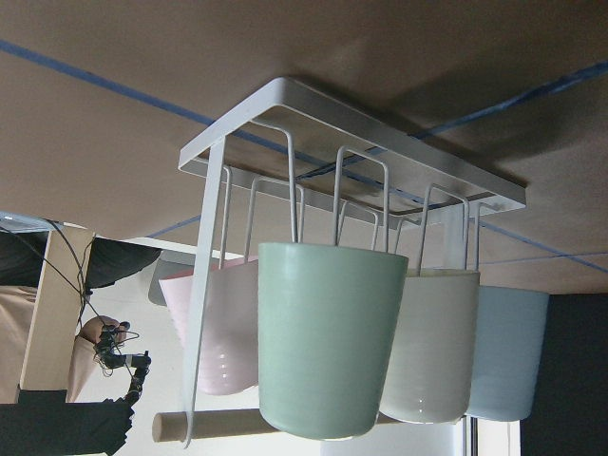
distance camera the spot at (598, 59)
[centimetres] 18 centimetres, roughly.
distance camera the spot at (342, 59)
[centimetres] 20 centimetres, roughly.
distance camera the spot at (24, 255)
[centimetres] 137 centimetres, roughly.
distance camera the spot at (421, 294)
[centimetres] 24 centimetres, roughly.
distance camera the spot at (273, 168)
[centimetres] 34 centimetres, roughly.
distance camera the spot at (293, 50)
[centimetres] 19 centimetres, roughly.
